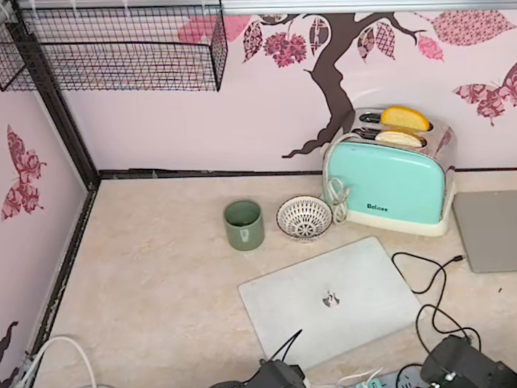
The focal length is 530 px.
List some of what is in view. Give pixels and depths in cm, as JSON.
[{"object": "white patterned small bowl", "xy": [303, 218], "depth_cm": 113.2}, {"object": "mint green toaster", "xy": [396, 177], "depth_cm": 102.2}, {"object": "green ceramic mug", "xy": [244, 219], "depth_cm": 107.7}, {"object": "yellow bread slice", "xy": [393, 117], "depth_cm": 107.2}, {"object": "white toaster cord", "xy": [338, 196], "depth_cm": 104.5}, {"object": "silver grey laptop", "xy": [500, 231], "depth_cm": 111.5}]
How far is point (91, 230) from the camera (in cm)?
114.0
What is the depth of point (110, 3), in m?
0.92
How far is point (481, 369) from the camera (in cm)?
57.0
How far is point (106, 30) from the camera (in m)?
0.95
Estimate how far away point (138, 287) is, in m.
1.05
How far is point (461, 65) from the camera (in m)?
1.07
